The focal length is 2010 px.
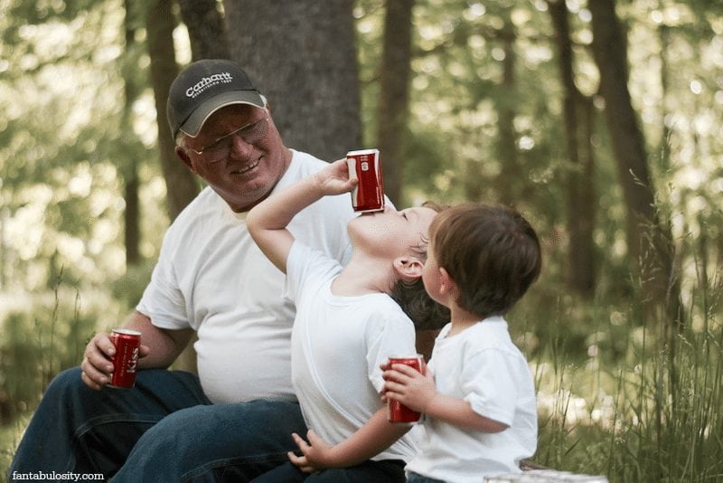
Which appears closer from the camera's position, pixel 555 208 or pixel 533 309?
pixel 533 309

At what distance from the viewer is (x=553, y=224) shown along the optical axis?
20642 millimetres

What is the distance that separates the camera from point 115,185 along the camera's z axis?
65.9 ft

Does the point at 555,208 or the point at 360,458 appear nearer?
the point at 360,458

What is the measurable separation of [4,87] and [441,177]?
14.8 ft

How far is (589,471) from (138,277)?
27.2 ft

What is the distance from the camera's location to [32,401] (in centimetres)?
1081

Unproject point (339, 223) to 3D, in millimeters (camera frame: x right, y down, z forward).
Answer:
(-73, -58, 6664)

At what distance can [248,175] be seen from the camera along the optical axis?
21.8 ft

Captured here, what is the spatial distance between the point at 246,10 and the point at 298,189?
303 cm

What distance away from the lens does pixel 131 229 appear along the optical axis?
935 inches

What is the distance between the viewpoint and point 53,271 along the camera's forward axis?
2232 cm

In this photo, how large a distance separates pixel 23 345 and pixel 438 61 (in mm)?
6011

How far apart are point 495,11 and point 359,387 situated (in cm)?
1459

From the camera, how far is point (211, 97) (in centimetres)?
656

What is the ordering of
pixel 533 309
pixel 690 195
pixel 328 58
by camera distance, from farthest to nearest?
pixel 533 309
pixel 690 195
pixel 328 58

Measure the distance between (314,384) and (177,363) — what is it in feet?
18.3

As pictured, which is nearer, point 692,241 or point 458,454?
point 458,454

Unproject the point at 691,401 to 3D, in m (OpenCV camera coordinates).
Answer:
(1.05, 0.51, 6.37)

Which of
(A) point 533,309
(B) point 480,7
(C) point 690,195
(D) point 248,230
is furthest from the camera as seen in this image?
(B) point 480,7

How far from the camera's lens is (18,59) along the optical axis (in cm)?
1643

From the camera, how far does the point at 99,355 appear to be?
21.6 feet

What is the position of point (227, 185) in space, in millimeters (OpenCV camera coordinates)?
(-447, -185, 6703)
